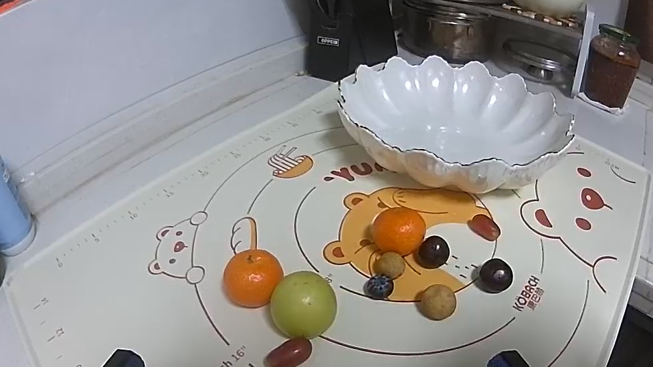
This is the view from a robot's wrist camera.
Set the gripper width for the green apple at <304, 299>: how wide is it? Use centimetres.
4.7 centimetres wide.
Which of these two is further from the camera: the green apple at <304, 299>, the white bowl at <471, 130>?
The white bowl is more distant.
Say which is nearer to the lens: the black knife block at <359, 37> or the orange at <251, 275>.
Closer: the orange
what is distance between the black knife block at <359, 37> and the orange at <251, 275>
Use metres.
The distance is about 0.477 metres.
